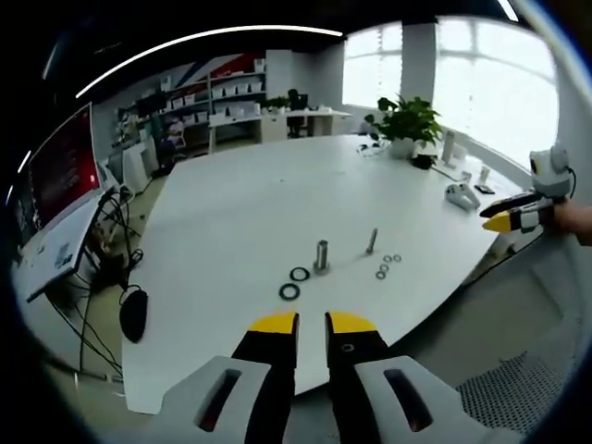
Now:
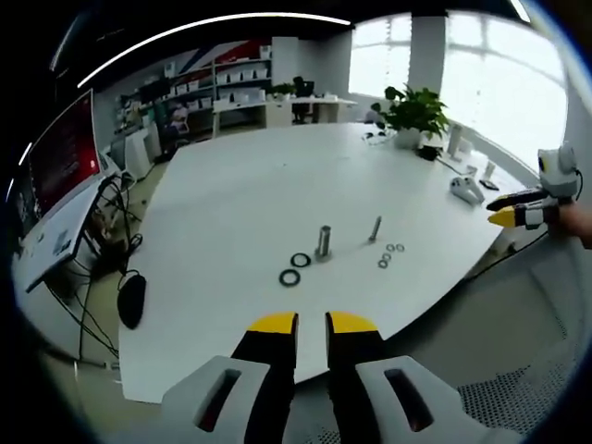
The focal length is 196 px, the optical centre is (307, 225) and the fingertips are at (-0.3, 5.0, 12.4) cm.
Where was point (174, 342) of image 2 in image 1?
[176, 355]
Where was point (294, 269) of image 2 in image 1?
[293, 283]
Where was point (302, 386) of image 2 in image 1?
[305, 396]
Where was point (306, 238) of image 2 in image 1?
[305, 252]
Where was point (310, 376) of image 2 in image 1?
[312, 387]
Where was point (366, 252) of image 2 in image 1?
[364, 263]
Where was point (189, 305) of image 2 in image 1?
[190, 320]
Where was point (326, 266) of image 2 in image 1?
[324, 279]
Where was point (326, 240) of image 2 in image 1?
[323, 254]
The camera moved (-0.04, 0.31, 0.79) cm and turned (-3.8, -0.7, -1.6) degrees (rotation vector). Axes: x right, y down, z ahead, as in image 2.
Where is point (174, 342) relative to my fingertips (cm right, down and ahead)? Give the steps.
Match in image 1: (176, 355)
Lens distortion: too large to triangulate
Depth ≈ 21.1 cm
Right of the camera ≈ -20.8 cm
Down from the camera ≈ 18.2 cm
Offset = (right, down, depth) - fingertips = (-20.8, 18.2, 21.1) - (-0.3, 5.0, 12.4) = (-20.5, 13.2, 8.7) cm
If I closed now, would that point be between the fingertips? no
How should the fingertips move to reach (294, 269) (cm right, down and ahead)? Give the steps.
Match in image 1: (293, 283)
Lens distortion: small
Without the rotation = (293, 283) rotated by (3.8, 0.7, 1.6) degrees = (294, 269)
Shift in x = 294 - 294 = 0 px, too small to triangulate
Depth ≈ 33.3 cm
Right of the camera ≈ -2.3 cm
Down from the camera ≈ 7.6 cm
Offset = (right, down, depth) - fingertips = (-2.3, 7.6, 33.3) - (-0.3, 5.0, 12.4) = (-2.0, 2.6, 20.9) cm
If I closed now, would that point be between the fingertips? no
